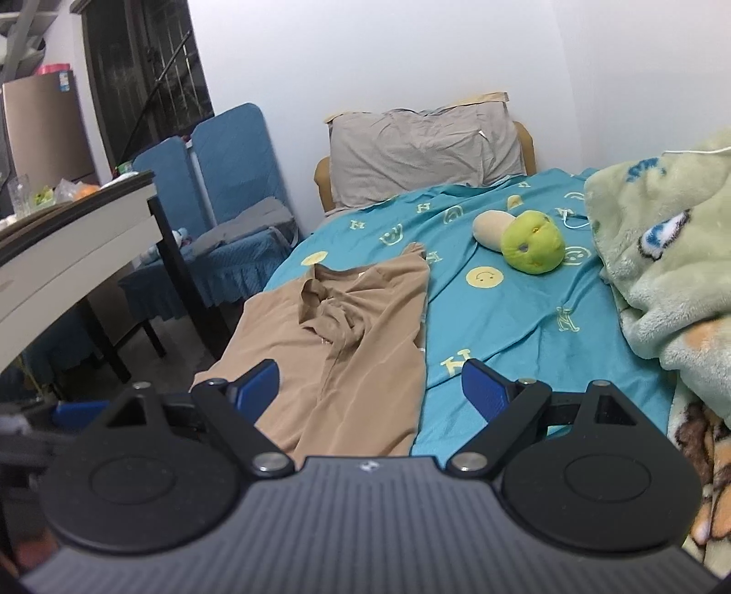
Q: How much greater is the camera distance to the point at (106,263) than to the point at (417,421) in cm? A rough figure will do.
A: 30 centimeters
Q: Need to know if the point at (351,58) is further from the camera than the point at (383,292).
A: Yes
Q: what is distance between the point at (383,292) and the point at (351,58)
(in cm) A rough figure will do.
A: 108 centimeters
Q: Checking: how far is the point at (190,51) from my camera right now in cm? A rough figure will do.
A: 119 centimeters
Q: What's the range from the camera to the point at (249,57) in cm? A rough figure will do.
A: 115 centimeters
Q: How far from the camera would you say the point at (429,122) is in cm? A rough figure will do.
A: 109 centimeters
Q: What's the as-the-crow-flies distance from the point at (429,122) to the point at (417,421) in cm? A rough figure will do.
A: 106 centimeters
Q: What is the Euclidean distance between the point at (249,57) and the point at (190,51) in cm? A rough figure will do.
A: 40 centimeters
